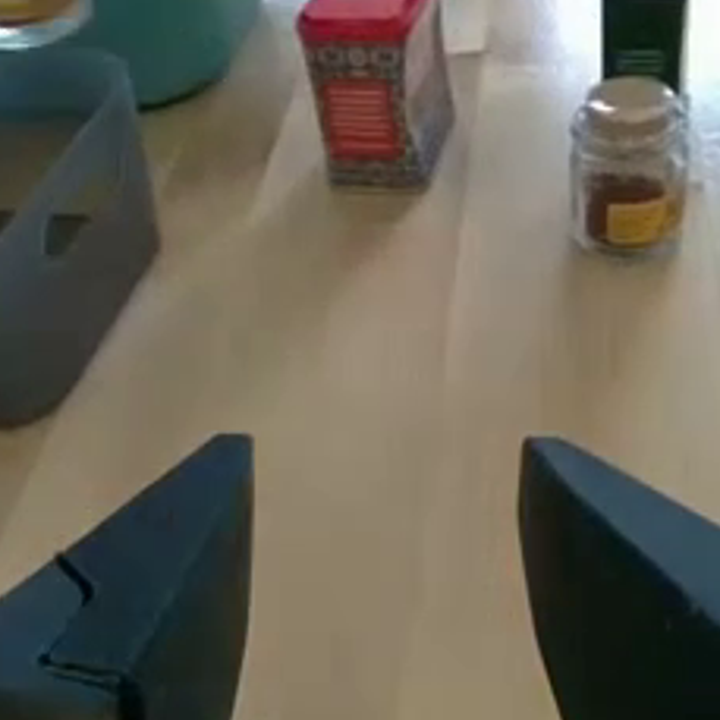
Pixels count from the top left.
1. With the wrist camera held in place, toward which side should the jar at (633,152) be moved to centre it horizontally in the image?
left
2. Is the jar too broad to fit between fingers with a 2 centimeters opening? (yes/no)
yes
